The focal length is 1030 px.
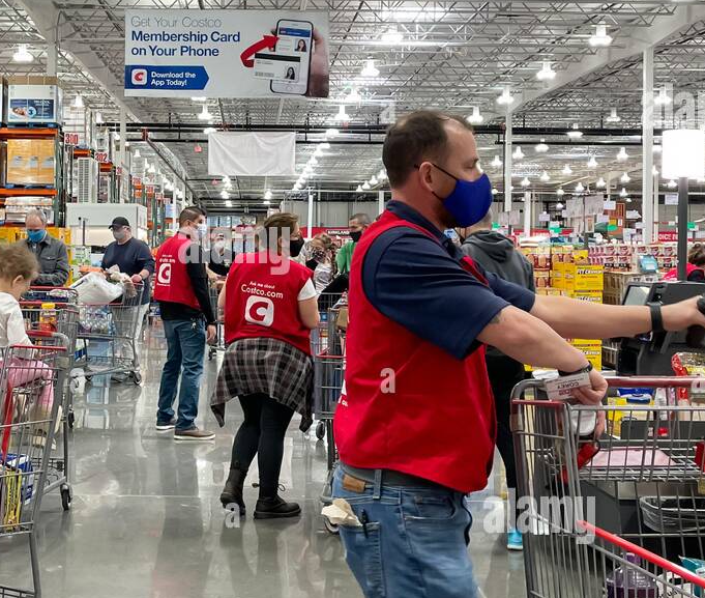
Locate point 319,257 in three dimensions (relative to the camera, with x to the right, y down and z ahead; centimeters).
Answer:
(-40, -49, 1219)

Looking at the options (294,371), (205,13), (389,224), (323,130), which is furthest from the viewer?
(323,130)

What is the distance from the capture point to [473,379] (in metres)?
2.30

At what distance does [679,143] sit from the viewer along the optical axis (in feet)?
32.3

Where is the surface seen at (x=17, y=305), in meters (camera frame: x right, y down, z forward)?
(-1.74, 0.03, 5.20)

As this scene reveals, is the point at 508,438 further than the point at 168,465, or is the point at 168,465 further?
the point at 168,465

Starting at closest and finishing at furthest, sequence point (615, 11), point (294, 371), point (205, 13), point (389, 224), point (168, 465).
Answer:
point (389, 224) < point (294, 371) < point (168, 465) < point (205, 13) < point (615, 11)

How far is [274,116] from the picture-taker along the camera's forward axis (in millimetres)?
39269

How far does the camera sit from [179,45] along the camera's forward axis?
960cm

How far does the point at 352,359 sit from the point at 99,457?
566 cm

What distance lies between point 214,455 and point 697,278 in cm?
631

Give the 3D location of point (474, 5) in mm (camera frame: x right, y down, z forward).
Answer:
(2582, -6281, 22520)

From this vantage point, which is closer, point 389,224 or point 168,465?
point 389,224

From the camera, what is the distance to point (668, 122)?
3158 cm

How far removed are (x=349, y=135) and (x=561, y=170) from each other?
705 inches

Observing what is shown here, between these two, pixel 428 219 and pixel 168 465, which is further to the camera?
pixel 168 465

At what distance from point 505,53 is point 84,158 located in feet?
47.1

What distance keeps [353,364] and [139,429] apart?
22.4 ft

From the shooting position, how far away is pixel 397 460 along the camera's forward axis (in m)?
2.25

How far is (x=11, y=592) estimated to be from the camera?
155 inches

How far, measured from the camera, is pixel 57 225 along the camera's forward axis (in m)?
13.4

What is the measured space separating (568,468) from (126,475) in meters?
5.09

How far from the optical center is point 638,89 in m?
33.4
